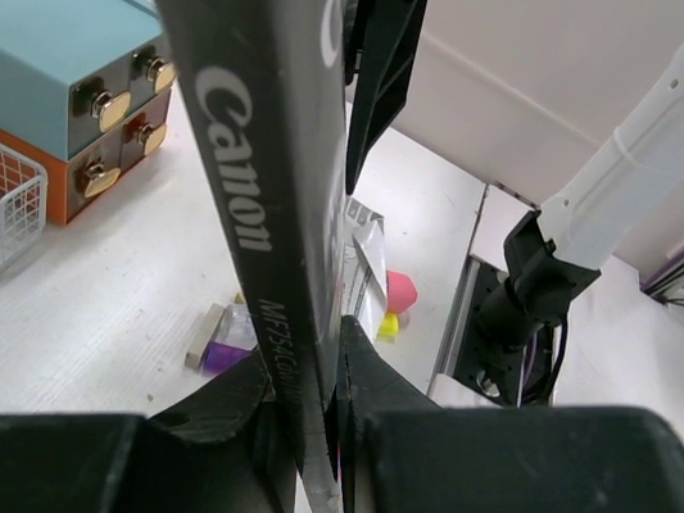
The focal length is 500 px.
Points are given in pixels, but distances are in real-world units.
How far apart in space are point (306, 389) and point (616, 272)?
0.808 m

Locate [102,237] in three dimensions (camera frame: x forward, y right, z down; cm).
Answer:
(44.8, -21.6, -1.7)

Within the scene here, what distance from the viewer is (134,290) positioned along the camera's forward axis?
426mm

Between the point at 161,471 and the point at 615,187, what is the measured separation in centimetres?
43.4

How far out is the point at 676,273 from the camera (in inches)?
29.54

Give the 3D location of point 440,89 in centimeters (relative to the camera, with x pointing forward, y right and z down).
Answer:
(74.9, 14.6, -24.7)

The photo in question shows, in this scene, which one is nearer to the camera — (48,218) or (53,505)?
(53,505)

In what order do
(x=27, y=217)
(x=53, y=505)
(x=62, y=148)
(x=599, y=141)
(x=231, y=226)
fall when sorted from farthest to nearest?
(x=599, y=141) → (x=27, y=217) → (x=62, y=148) → (x=231, y=226) → (x=53, y=505)

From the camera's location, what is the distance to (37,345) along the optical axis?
1.195 feet

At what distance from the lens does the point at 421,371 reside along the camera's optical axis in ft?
1.622

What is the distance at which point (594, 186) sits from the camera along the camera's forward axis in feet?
1.364

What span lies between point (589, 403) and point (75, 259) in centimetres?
54.6

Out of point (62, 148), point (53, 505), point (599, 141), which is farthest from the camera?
point (599, 141)

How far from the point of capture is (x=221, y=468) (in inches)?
1.98

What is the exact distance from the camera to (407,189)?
0.697 m

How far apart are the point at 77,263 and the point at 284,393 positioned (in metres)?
0.396

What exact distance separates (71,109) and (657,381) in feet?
2.316

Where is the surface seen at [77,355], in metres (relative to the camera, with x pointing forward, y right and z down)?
(0.371, -0.198, 0.075)

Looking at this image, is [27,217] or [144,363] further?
[27,217]

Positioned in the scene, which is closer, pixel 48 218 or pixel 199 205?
pixel 48 218

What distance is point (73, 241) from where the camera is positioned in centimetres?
43.3

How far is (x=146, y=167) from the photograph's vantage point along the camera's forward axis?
0.527 m

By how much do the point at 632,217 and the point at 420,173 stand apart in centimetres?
35.9
